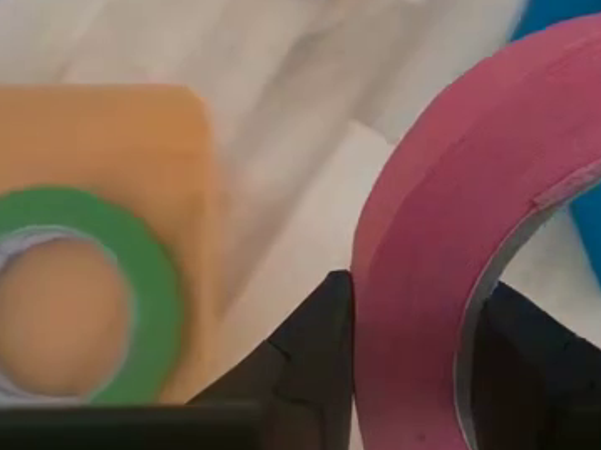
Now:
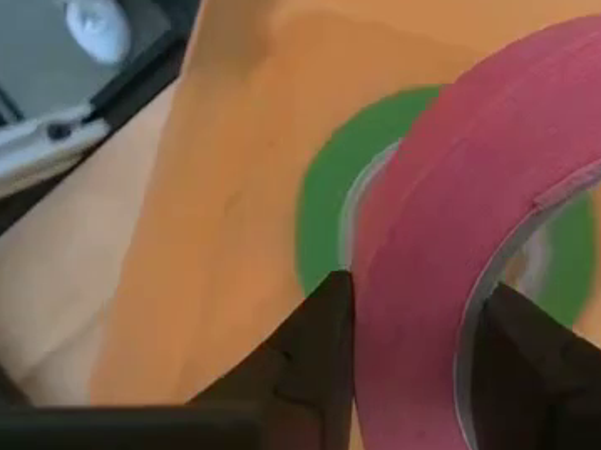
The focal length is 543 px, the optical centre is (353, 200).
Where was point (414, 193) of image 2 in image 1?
moved
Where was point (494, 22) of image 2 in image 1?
[70, 124]
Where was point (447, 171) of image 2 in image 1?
moved
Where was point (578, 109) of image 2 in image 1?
moved
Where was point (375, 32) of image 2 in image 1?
out of view
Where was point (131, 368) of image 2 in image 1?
out of view
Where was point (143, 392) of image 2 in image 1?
out of view
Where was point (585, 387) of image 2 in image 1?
on the gripper
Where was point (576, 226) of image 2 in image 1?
[152, 274]
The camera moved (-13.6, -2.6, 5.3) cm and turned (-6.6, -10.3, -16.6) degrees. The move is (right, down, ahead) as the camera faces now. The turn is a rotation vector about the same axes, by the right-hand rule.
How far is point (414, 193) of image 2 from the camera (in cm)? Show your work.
In image 1: it moved, so can't triangulate
Depth ≈ 7.8 cm
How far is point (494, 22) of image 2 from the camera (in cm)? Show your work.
In image 1: (70, 124)
Lens distortion: small
Without the rotation = (70, 124) rotated by (6.6, 10.3, 16.6) degrees = (217, 5)
Disparity in x = 217 - 494 = -277 px
Pixels from centre = 217 - 353 = -136 px
Depth = (focal length * move right - pixels from centre * move ahead) / disparity = (543 * (-13.6) - (-136) * 5.3) / (-277) = (-7384.8 - (-720.8)) / (-277) = -6664 / (-277) = 24.1 cm
